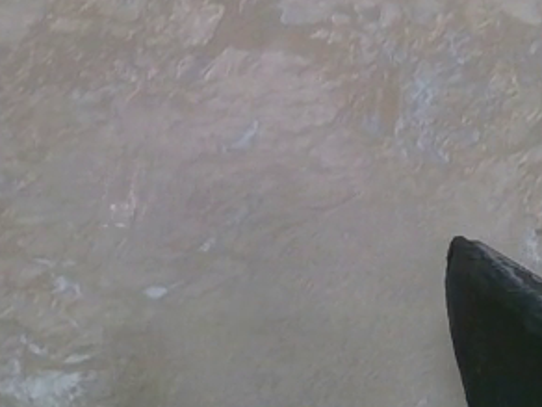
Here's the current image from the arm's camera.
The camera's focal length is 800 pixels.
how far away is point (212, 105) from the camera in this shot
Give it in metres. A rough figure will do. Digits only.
0.24
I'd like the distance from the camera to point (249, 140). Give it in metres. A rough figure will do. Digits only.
0.24
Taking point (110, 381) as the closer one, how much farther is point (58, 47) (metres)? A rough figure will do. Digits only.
0.04
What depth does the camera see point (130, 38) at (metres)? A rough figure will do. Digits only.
0.25
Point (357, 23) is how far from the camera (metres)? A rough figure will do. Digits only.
0.25
